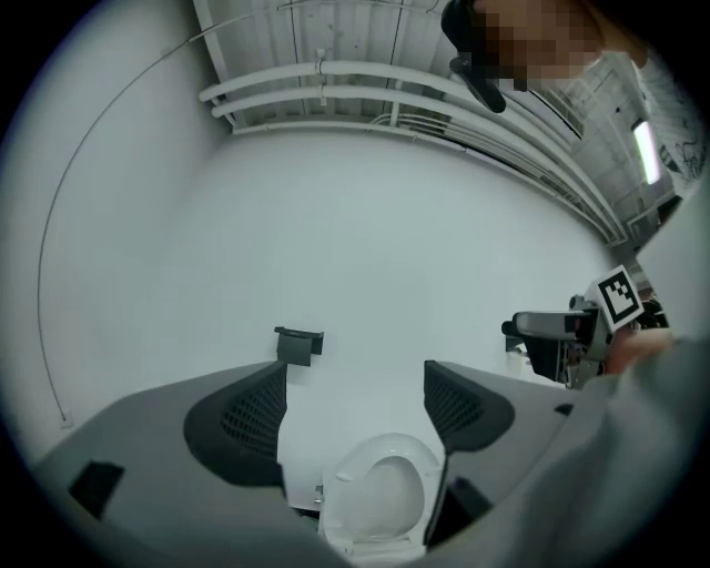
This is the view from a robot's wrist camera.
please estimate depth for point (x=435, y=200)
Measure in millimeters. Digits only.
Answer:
893
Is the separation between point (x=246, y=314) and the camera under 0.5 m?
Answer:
no
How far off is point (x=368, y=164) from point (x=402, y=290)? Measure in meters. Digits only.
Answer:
0.822
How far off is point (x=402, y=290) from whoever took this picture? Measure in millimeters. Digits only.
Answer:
742
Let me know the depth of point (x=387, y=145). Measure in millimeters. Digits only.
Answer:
1010
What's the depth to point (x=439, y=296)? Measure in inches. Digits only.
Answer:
29.2
